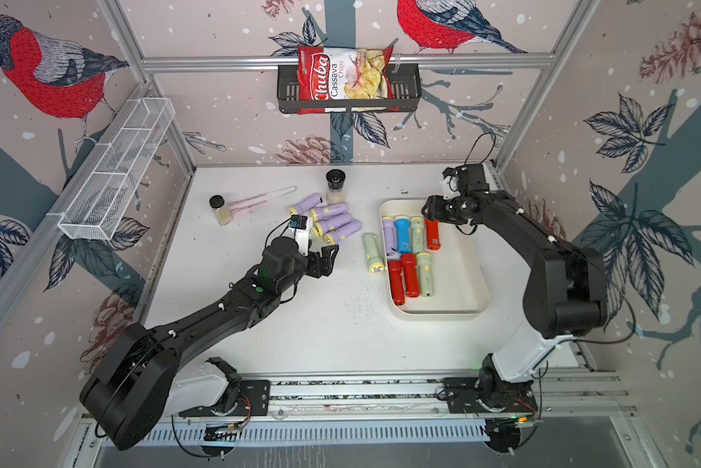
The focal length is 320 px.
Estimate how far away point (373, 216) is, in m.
1.08
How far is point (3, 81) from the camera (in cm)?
57.7
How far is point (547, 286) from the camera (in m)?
0.48
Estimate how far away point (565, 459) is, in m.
0.68
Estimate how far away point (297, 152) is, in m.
1.24
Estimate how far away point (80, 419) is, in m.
0.73
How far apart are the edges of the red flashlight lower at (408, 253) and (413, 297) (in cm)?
12.3
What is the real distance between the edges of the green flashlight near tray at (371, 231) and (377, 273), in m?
0.13
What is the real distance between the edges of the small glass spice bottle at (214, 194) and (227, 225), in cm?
11.9
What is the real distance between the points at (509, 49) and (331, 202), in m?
0.70
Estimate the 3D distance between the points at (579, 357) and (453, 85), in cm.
82.3
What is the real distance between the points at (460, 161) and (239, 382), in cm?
106.7
